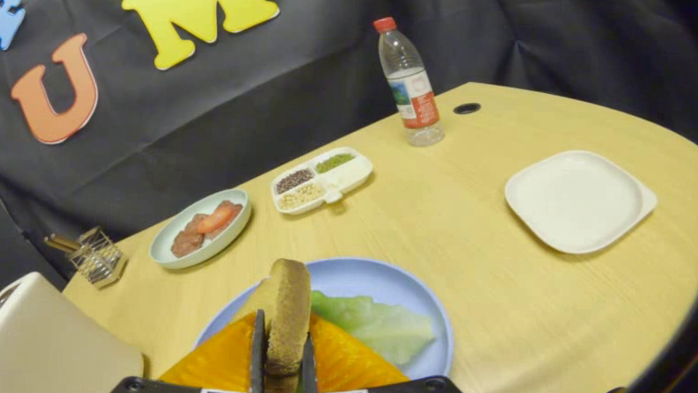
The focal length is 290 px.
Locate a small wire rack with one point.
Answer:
(96, 256)

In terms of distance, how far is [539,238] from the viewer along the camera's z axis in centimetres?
22.7

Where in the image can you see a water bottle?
(410,83)

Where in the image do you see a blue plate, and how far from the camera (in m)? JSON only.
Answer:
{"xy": [385, 279], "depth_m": 0.231}

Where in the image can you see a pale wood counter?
[522, 325]

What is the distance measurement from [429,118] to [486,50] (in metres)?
0.696

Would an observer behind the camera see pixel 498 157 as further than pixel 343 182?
No

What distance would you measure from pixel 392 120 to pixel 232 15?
0.523 metres

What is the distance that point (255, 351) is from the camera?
0.094m

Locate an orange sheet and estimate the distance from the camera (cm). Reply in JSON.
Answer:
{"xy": [344, 363], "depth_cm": 9.4}

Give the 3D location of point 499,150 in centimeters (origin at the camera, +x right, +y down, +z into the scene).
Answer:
(22.9, -7.3, 39.2)

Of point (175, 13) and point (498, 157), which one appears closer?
point (498, 157)

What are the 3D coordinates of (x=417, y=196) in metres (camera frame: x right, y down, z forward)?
(0.087, 0.001, 0.365)

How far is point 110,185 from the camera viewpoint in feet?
2.006

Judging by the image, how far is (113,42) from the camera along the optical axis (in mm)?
480

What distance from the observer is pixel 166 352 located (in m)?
0.222

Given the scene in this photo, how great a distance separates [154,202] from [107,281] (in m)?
0.352

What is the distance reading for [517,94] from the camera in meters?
0.590

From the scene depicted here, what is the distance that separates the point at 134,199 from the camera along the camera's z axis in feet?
2.139

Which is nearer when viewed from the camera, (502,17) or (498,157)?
(498,157)

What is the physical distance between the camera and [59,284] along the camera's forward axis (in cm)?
54.0

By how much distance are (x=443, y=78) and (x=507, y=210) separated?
0.713 metres

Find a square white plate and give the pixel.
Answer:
(579, 201)
